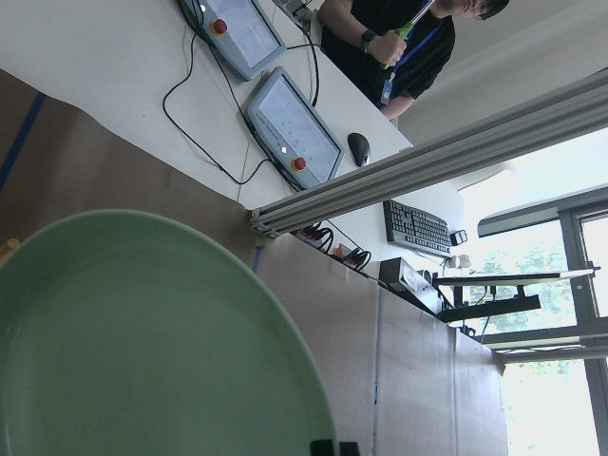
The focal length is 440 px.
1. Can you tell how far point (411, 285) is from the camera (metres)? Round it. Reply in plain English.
Seen from the camera, point (411, 285) lies at a depth of 1.30 m.
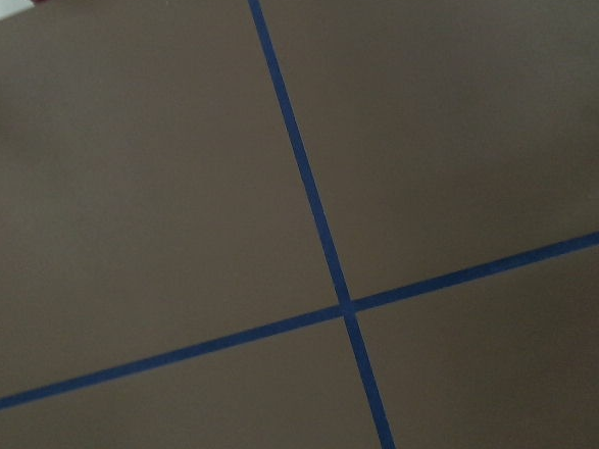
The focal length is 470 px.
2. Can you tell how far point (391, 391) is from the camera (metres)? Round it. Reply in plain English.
Seen from the camera, point (391, 391) lies at a depth of 0.37 m.
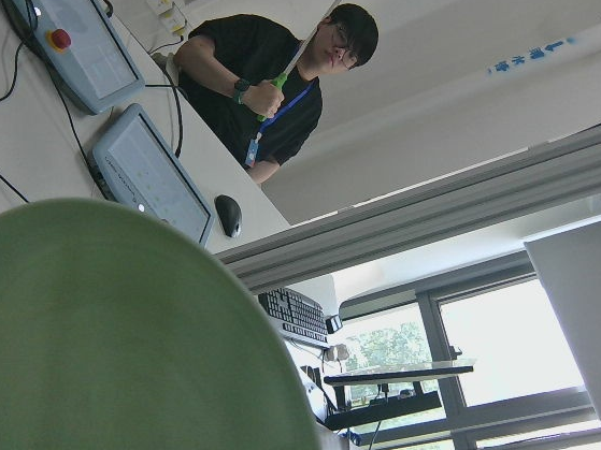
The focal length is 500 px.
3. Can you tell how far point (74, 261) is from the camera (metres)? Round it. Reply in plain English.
Seen from the camera, point (74, 261) lies at a depth of 0.20 m.
